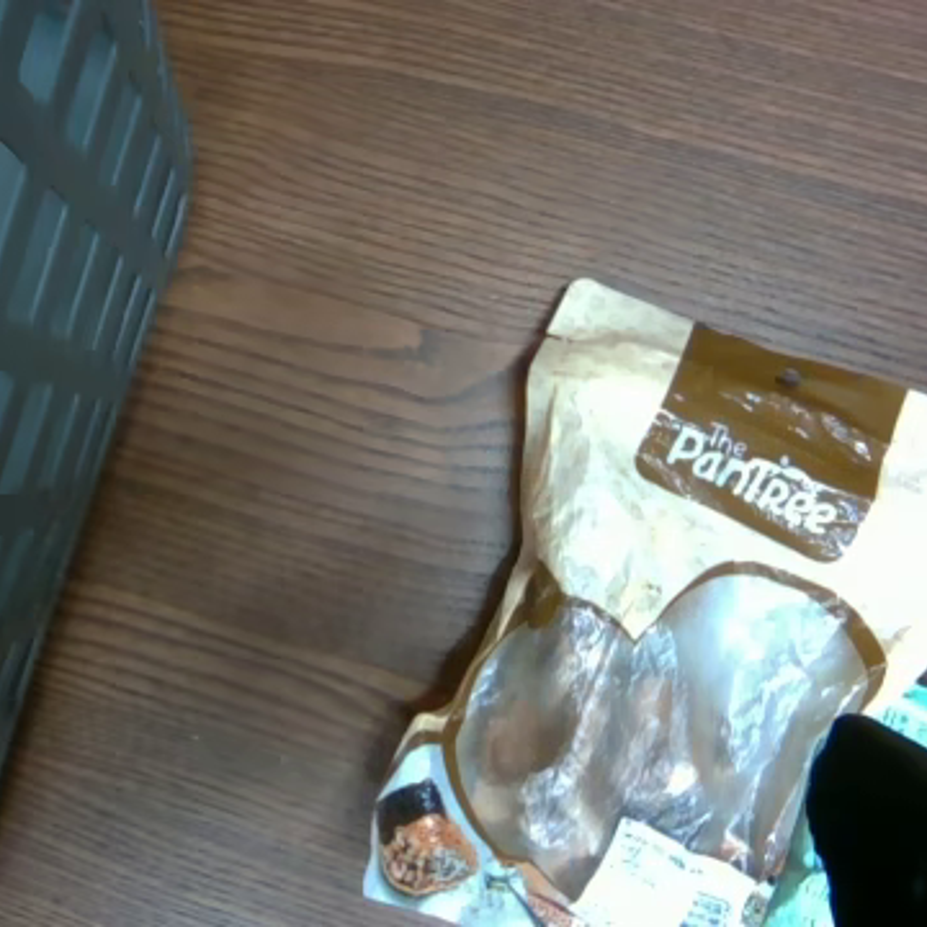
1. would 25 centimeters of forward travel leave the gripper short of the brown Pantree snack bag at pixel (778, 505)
nope
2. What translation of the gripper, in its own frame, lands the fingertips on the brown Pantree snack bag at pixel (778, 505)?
right: 13.0 centimeters, then down: 5.4 centimeters, then forward: 15.9 centimeters
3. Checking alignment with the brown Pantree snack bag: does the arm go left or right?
right
